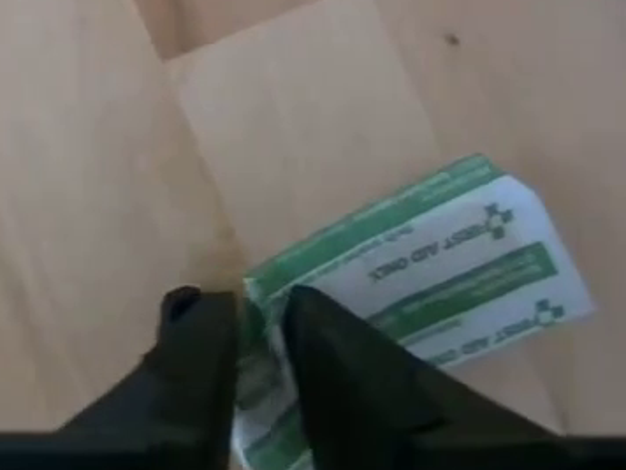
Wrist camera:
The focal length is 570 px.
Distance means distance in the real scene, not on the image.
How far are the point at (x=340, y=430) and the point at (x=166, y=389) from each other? 28 mm.
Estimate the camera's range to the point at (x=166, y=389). 65 mm.
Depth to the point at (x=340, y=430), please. 81 mm.
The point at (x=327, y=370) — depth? 84 mm.
